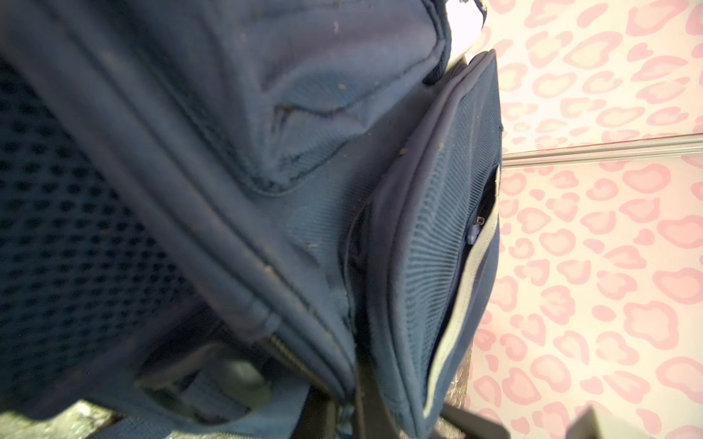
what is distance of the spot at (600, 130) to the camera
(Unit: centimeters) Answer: 59.6 centimeters
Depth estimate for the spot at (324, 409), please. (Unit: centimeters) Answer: 6.3 centimeters
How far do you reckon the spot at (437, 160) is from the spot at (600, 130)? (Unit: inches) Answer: 32.0 inches
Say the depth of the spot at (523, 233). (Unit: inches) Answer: 27.7 inches
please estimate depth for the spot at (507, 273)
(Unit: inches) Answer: 27.4 inches
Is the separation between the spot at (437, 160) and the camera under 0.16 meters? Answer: yes
